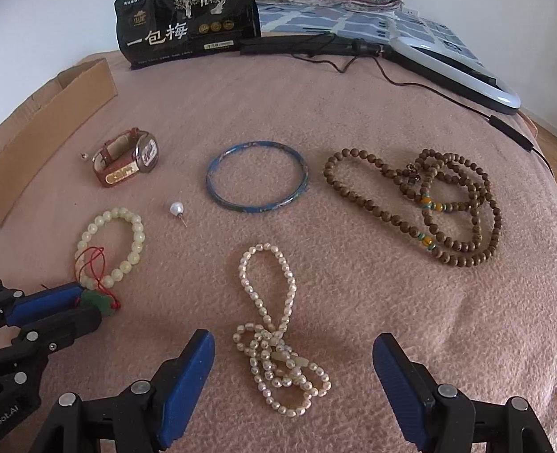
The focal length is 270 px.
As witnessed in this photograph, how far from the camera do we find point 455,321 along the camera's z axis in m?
0.123

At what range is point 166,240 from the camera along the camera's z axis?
15.9cm

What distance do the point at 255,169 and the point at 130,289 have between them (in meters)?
0.115

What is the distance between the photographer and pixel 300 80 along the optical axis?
285 mm

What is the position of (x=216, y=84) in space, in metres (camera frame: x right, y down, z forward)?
(-0.073, -0.169, 0.288)

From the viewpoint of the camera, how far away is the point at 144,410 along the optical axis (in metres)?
0.060

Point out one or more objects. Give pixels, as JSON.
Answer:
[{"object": "blue bangle", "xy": [258, 181]}, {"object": "pearl necklace", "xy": [273, 330]}, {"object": "ring light", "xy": [453, 72]}]

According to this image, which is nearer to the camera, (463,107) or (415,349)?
(415,349)

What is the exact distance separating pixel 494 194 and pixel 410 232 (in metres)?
0.111

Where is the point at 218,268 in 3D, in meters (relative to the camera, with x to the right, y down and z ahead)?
(-0.033, 0.022, 0.147)

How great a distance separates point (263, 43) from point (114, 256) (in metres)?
0.343

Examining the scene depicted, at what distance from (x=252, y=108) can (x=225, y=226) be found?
141 millimetres

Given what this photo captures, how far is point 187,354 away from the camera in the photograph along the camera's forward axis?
0.091 m

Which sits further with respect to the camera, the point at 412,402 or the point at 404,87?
the point at 404,87

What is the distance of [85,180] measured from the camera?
203mm

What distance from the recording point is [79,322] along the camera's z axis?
4.54 inches

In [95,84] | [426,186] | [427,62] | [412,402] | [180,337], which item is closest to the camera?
[412,402]

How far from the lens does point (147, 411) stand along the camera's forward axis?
0.061 metres
